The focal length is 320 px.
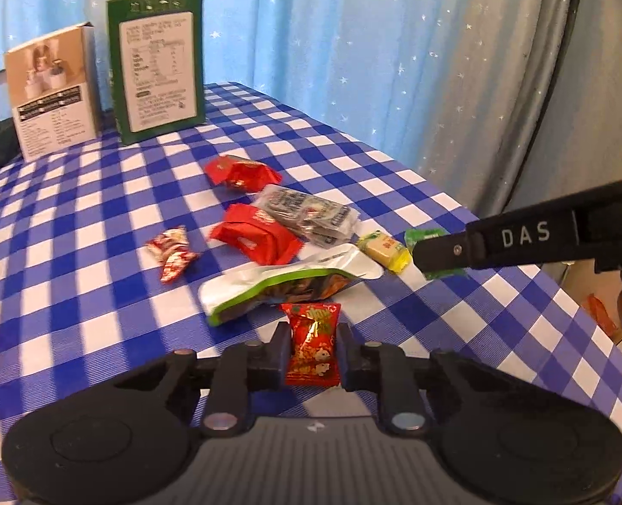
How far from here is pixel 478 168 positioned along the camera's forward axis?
1007 mm

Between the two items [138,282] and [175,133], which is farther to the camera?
[175,133]

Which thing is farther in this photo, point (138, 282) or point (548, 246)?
point (138, 282)

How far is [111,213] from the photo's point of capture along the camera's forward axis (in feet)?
0.85

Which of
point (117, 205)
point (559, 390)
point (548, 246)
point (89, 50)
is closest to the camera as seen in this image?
point (548, 246)

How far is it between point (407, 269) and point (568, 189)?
94.2cm

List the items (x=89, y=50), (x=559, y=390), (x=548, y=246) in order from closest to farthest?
1. (x=548, y=246)
2. (x=559, y=390)
3. (x=89, y=50)

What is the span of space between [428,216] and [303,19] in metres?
0.61

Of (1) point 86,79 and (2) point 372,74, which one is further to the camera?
(2) point 372,74

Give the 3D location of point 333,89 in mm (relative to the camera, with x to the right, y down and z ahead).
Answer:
(56, -422, 755)

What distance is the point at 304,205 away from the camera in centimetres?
25.7

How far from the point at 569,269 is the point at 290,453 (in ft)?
4.27

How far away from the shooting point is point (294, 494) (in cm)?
4.2

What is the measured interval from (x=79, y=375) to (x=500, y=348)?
0.28 m

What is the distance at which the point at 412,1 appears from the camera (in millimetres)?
613

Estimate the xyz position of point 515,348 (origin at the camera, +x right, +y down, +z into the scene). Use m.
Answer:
(0.148, 0.070, 0.191)

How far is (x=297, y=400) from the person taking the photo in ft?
0.53

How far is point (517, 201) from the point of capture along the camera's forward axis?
3.301 ft

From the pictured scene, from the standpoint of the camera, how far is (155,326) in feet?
0.60

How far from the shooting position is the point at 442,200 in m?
0.32

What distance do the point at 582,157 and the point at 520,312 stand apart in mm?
884

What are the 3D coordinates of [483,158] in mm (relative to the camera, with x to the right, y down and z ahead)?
(603, -331, 973)

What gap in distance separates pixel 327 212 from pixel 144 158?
0.24 metres
